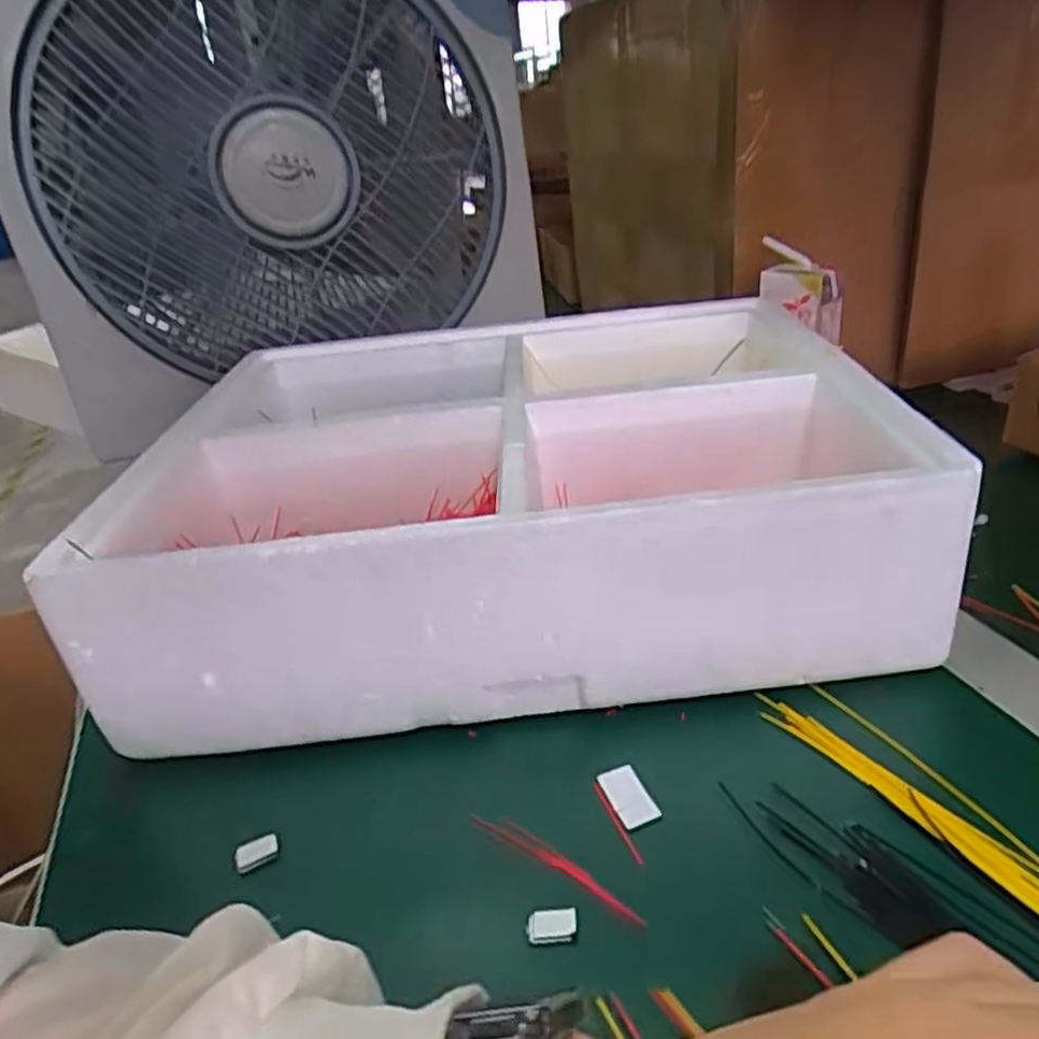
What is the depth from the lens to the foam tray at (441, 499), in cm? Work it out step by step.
Edges: (23, 578), (979, 463)
Real span across the line of sight ~ 57.8 cm
Span in pixels = sqrt((979 - 23)**2 + (578 - 463)**2) = 963 px
Focal length ~ 780 px
Depth = focal length * real span / span in pixels = 780 * 57.8 / 963 = 46.8 cm
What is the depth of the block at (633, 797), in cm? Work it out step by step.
Edges: (610, 769), (646, 824)
Real span across the line of sight ~ 2.7 cm
Span in pixels = sqrt((646 - 610)**2 + (824 - 769)**2) = 66 px
Depth = focal length * real span / span in pixels = 780 * 2.7 / 66 = 31.9 cm
